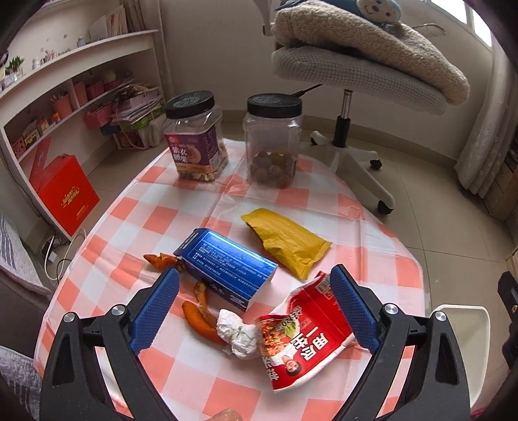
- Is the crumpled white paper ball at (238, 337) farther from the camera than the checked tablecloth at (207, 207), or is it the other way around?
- The checked tablecloth, I'd say.
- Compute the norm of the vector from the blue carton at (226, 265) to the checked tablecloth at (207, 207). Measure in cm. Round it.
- Looks like 15 cm.
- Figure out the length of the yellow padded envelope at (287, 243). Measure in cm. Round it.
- Approximately 13 cm.
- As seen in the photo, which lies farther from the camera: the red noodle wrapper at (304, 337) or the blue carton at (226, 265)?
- The blue carton, it's more distant.
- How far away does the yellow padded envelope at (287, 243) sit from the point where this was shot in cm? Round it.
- Roughly 27 cm from the viewpoint.
